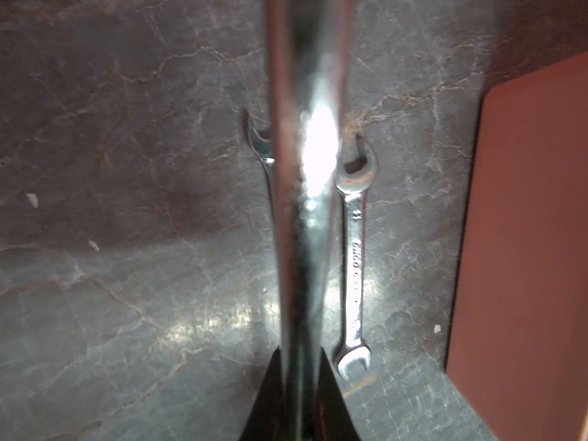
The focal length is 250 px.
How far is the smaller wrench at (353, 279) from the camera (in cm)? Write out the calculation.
True size ≈ 14.3 cm
Edge pixels: (350, 364), (359, 136)
Size in the image = sqrt((359 - 350)^2 + (364 - 136)^2) = 228 px
Depth = focal length * true size / size in the image = 250 * 14.3 / 228 = 15.7 cm
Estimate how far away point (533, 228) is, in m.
0.13
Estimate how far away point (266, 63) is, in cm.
12.7
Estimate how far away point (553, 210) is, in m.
0.12
